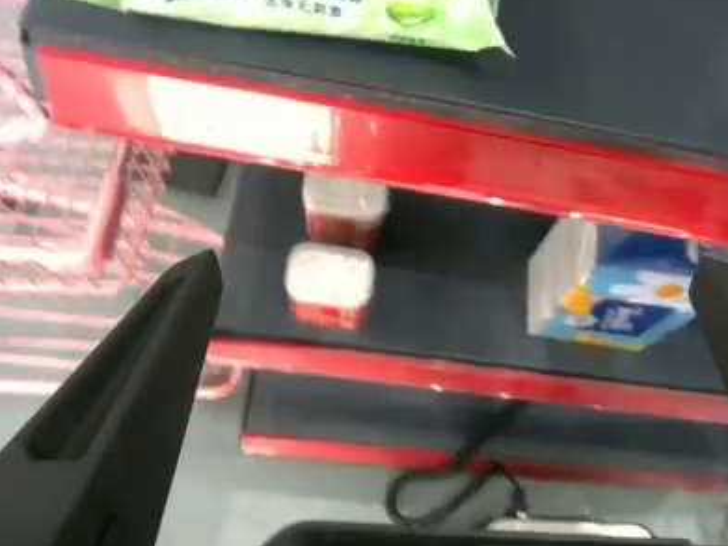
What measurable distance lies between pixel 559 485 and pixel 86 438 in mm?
1113

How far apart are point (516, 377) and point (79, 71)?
53.0cm

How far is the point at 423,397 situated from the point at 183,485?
17.18 inches

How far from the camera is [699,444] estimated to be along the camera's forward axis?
1.039 metres

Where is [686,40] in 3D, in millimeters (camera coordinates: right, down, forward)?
(173, -125, 323)

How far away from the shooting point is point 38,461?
0.082 meters

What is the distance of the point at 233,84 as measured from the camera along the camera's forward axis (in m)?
0.294

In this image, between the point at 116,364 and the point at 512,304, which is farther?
the point at 512,304

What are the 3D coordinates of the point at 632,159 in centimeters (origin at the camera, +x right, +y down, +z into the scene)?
(13.1, -5.5, 29.3)

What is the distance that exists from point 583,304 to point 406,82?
0.370 metres

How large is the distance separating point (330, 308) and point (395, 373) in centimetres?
12.0

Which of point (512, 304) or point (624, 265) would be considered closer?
point (624, 265)

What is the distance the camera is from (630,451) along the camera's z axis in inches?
40.62

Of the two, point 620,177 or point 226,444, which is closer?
point 620,177

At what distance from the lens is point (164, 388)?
0.102 meters

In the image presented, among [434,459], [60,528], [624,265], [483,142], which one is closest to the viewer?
[60,528]

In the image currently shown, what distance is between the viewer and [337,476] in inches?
42.37

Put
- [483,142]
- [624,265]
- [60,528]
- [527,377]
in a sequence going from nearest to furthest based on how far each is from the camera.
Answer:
[60,528] → [483,142] → [624,265] → [527,377]

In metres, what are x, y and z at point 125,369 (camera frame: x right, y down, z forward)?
(-0.037, 0.015, 0.099)

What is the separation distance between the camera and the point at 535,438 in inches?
40.59

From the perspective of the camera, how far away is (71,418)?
89 millimetres

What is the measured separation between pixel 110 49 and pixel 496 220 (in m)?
0.533

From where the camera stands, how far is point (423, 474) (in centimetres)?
104.8
